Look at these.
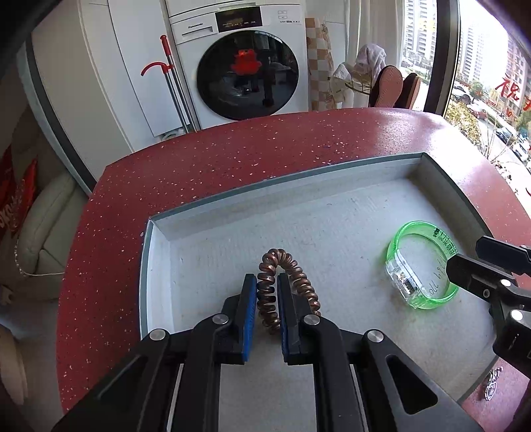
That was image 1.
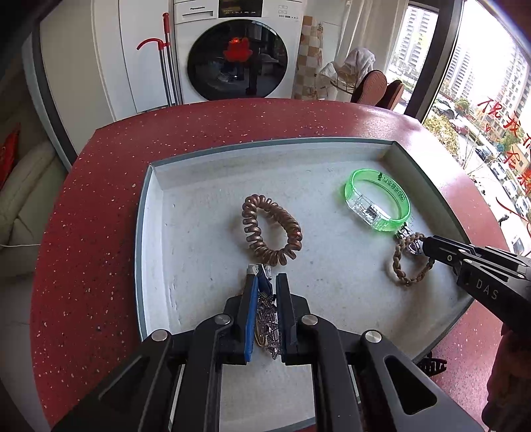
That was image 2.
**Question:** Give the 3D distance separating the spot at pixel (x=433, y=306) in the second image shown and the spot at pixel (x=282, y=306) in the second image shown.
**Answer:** roughly 16.0 cm

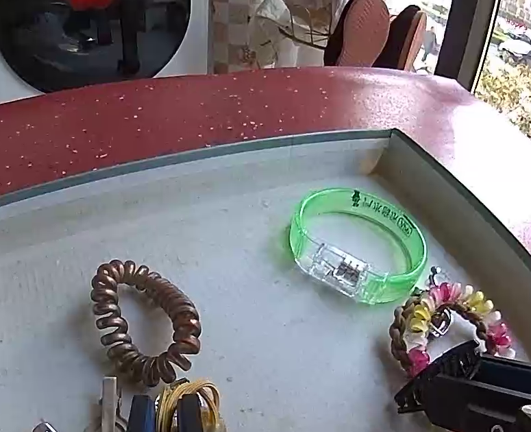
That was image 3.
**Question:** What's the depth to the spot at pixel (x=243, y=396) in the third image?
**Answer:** I'd say 15.1 cm.

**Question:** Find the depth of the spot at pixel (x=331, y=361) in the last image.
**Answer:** 16.9 cm or so.

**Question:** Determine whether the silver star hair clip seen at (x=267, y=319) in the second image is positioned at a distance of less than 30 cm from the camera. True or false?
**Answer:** true

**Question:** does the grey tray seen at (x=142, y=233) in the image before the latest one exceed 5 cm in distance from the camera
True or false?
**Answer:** true

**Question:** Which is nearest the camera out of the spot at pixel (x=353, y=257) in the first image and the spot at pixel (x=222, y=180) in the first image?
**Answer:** That would be the spot at pixel (x=353, y=257) in the first image.

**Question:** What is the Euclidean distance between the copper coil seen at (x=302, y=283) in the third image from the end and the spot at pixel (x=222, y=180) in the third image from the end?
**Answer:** Close to 14.8 cm.

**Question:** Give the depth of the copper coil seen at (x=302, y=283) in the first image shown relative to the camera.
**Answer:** Close to 12.8 cm.

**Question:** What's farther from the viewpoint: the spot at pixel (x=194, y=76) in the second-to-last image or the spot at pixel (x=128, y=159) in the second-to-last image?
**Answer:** The spot at pixel (x=194, y=76) in the second-to-last image lies farther out.

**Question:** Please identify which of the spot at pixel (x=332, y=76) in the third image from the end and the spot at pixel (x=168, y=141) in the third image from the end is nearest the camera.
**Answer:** Looks like the spot at pixel (x=168, y=141) in the third image from the end.

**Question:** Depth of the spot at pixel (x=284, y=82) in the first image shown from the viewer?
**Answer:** Close to 83.8 cm.

